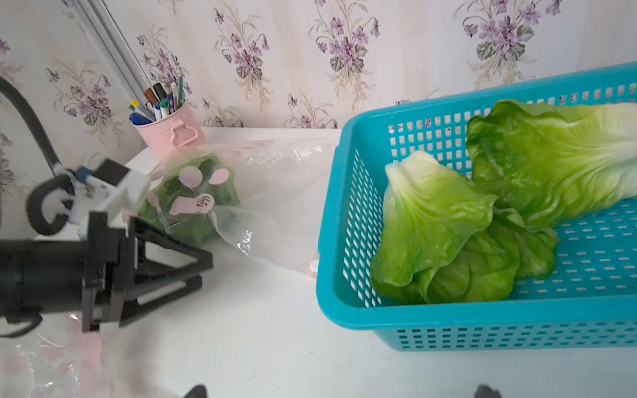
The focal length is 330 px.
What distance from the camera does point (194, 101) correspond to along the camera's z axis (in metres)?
0.792

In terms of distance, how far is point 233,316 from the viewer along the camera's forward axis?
366 millimetres

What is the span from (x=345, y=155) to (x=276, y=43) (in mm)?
363

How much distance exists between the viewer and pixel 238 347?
1.101 feet

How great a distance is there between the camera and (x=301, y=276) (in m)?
0.381

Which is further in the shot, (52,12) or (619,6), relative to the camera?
(52,12)

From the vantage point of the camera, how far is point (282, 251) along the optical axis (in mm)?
419

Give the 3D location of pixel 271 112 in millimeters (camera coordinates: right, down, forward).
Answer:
(-94, -167, 712)

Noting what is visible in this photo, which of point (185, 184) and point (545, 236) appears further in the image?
point (185, 184)

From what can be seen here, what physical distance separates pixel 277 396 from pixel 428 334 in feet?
0.467

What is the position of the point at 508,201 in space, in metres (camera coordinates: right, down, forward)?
(0.170, 0.002, 0.288)

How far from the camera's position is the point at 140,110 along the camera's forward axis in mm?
577

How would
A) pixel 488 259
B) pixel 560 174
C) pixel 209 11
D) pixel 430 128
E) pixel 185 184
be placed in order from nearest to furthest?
pixel 488 259 < pixel 560 174 < pixel 430 128 < pixel 185 184 < pixel 209 11

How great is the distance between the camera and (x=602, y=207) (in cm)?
29.5

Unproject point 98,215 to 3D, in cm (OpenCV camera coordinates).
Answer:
(-18.7, 1.4, 29.6)

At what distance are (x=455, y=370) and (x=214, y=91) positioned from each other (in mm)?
685

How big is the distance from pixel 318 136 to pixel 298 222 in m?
0.218

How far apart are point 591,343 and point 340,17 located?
512 mm

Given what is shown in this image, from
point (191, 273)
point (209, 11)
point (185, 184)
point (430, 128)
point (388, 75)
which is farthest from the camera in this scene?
point (209, 11)

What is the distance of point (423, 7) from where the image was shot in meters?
0.485

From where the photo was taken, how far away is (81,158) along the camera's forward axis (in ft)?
2.435

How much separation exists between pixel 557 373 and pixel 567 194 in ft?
0.462

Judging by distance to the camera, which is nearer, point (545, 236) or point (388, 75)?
point (545, 236)
